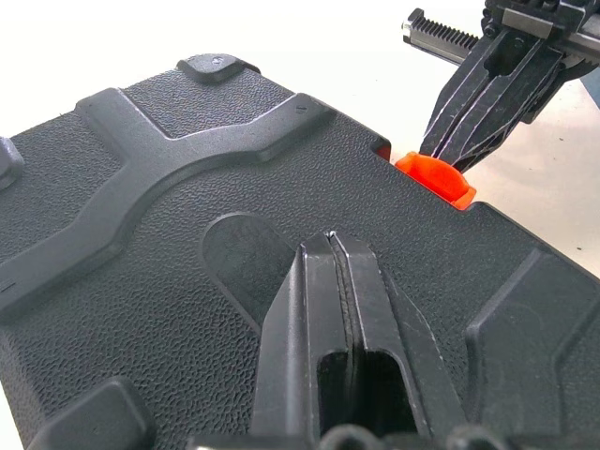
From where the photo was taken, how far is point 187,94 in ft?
0.542

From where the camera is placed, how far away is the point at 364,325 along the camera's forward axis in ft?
0.203

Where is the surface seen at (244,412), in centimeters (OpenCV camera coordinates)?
(-1.4, 4.6, 9.2)

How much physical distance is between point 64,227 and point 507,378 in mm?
143

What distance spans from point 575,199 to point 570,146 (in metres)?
0.043

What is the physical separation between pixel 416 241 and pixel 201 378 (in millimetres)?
76

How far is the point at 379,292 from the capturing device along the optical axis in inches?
2.69

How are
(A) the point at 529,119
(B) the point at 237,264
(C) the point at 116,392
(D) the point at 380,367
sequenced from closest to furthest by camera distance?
1. (D) the point at 380,367
2. (C) the point at 116,392
3. (B) the point at 237,264
4. (A) the point at 529,119

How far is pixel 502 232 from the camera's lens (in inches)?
4.80

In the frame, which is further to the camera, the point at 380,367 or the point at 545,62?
the point at 545,62

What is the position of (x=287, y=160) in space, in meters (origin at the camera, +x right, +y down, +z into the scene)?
(-0.005, -0.025, 0.141)

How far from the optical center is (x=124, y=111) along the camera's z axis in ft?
0.516

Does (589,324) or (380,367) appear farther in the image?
(589,324)

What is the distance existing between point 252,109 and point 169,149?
0.132ft

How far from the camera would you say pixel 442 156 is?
0.138m

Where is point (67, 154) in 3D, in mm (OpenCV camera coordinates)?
(-93, -29, 146)

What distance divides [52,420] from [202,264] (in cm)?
5.4

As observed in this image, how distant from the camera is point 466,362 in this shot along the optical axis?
9.9cm

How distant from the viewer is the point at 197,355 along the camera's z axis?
0.326 feet

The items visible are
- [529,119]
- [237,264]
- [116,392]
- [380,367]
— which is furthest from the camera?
[529,119]

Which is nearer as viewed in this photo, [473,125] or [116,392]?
[116,392]

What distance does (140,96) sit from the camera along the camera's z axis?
6.49 inches

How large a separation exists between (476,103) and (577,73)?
54 mm
